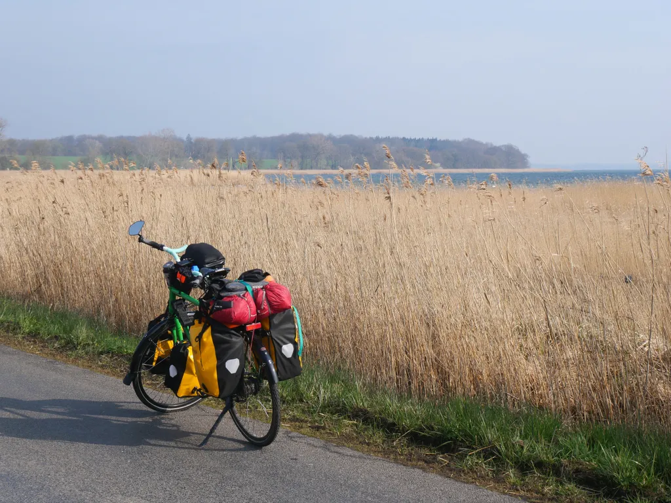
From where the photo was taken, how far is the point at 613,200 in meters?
14.4

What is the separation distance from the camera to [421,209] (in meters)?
7.31

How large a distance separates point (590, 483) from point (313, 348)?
3.24 m

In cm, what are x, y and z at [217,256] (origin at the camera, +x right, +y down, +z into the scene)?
(-91, 4, 472)

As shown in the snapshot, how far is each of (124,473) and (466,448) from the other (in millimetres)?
2257

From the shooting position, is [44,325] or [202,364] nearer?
[202,364]

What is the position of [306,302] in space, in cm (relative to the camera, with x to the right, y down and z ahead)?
(-31, 55, 658)

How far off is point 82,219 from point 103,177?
5.44 ft

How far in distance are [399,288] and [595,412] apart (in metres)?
2.04

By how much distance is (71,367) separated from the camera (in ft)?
20.7

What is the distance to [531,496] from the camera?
3.62 metres

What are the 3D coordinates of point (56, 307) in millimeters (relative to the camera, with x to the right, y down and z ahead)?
(-3961, 794, 8711)

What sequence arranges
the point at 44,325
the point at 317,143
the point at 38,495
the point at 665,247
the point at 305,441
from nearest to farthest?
the point at 38,495
the point at 305,441
the point at 665,247
the point at 44,325
the point at 317,143

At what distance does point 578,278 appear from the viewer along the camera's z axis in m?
5.40

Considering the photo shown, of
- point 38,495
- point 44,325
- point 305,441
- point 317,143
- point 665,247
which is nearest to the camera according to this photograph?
point 38,495

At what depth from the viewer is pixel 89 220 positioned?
884cm

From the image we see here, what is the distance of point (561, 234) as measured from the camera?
9.87 meters

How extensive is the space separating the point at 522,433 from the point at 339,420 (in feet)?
4.60

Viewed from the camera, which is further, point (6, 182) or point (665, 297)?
point (6, 182)

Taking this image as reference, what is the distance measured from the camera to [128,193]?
31.1 feet

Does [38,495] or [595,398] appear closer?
[38,495]

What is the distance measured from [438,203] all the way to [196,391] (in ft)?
12.3

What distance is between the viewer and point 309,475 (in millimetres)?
3908
